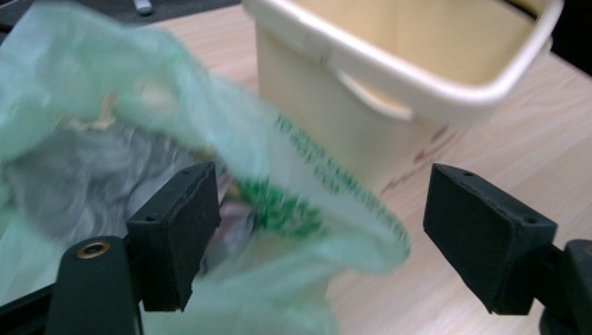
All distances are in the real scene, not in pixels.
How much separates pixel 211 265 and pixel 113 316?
13.6cm

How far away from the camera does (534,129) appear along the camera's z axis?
1.178 feet

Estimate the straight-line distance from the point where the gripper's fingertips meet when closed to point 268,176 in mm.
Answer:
58

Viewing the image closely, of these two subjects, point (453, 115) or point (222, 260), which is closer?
point (453, 115)

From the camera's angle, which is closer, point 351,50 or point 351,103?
point 351,50

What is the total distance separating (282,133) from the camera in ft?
0.649

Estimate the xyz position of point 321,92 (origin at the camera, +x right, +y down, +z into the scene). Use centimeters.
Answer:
(1.5, -4.5, 18.0)

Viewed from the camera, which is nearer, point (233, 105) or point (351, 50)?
point (351, 50)

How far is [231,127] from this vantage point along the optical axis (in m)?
0.183

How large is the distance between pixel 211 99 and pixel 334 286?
0.166 metres

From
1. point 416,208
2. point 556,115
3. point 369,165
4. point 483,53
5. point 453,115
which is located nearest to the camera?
point 453,115

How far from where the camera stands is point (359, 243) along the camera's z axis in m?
0.165

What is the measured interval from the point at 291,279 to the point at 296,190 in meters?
0.049

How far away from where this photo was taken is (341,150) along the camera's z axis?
195 mm

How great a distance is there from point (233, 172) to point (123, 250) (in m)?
0.104

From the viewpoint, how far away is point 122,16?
4.662 feet

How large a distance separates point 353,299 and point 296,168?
0.121m

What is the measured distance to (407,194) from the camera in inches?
11.40

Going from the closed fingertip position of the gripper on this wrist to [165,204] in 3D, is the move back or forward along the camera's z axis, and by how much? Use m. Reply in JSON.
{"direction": "back", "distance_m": 0.041}

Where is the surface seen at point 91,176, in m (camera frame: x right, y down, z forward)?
(-0.124, 0.005, 0.182)

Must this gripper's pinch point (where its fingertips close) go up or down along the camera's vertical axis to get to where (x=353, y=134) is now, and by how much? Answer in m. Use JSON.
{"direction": "up", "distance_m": 0.027}

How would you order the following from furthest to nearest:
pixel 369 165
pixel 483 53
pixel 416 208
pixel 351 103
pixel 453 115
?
pixel 416 208, pixel 483 53, pixel 369 165, pixel 351 103, pixel 453 115

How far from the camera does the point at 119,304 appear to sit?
1.90 inches

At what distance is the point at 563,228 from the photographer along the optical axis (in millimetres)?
286

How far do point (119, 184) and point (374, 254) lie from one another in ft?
0.516

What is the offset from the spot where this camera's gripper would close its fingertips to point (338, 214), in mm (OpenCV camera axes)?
(13, 17, 49)

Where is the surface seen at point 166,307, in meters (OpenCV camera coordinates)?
(-0.030, 0.032, 0.069)
